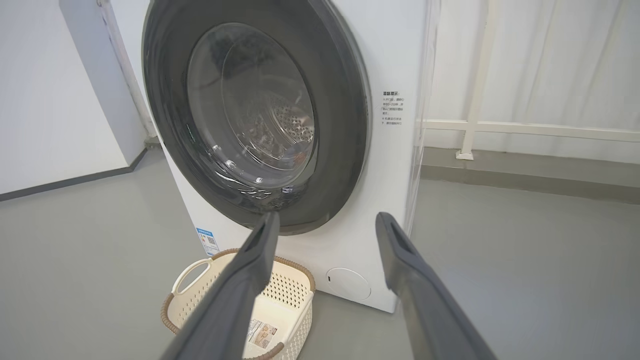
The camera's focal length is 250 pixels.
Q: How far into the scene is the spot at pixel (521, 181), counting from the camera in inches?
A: about 38 inches
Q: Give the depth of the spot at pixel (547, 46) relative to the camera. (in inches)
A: about 33 inches
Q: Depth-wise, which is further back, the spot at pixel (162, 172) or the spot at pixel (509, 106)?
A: the spot at pixel (162, 172)
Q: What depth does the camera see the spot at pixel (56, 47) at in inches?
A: about 43 inches
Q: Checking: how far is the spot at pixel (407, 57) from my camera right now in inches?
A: about 12 inches
